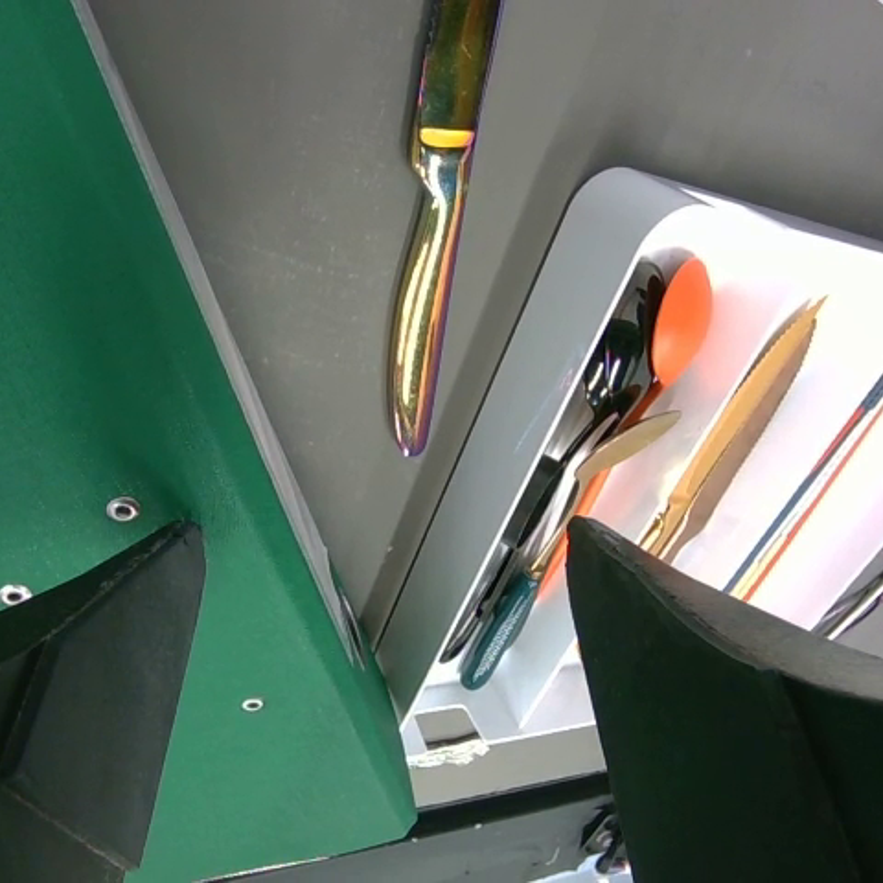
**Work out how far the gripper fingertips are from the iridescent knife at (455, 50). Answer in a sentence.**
The fingertips are 12.6 centimeters from the iridescent knife at (455, 50).

